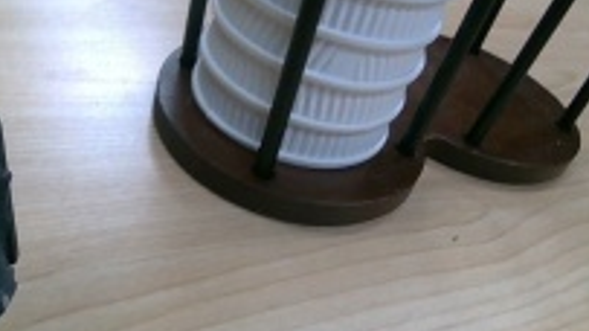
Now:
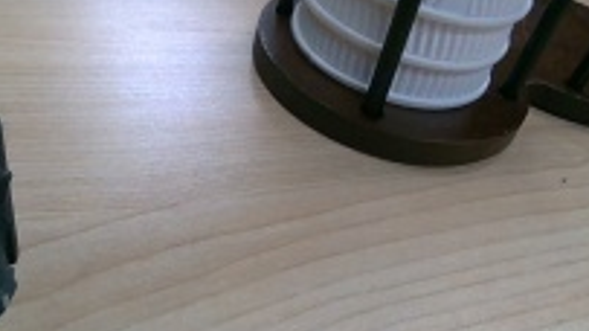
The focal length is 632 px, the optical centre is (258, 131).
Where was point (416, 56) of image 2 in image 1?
[306, 118]
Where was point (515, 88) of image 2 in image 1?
[412, 144]
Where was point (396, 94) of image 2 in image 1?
[288, 154]
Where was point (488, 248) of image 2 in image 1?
[371, 313]
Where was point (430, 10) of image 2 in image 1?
[317, 75]
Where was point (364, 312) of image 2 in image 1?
out of view
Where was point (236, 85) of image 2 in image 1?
[131, 141]
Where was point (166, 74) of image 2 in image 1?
[59, 128]
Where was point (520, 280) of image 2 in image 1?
out of view
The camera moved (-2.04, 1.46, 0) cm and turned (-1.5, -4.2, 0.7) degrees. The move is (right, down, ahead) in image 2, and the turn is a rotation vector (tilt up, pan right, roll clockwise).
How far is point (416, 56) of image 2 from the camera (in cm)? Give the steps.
In image 1: (306, 118)
Lens distortion: small
With the camera's turn undone = (306, 118) rotated by (1.5, 4.2, -0.7) degrees = (353, 100)
Parallax in x = 353 - 416 = -63 px
Pixels from centre = 353 - 258 = 95 px
Depth = (focal length * move right - pixels from centre * move ahead) / parallax = (632 * (-2.04) - 95 * 0) / (-63) = (-1289.28 - 0) / (-63) = -1289.28 / (-63) = 20.5 cm
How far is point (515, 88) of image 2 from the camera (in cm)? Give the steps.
In image 1: (412, 144)
Lens distortion: small
With the camera's turn undone = (412, 144) rotated by (1.5, 4.2, -0.7) degrees = (462, 125)
Parallax in x = 462 - 515 = -53 px
Pixels from centre = 462 - 258 = 204 px
Depth = (focal length * move right - pixels from centre * move ahead) / parallax = (632 * (-2.04) - 204 * 0) / (-53) = (-1289.28 - 0) / (-53) = -1289.28 / (-53) = 24.3 cm
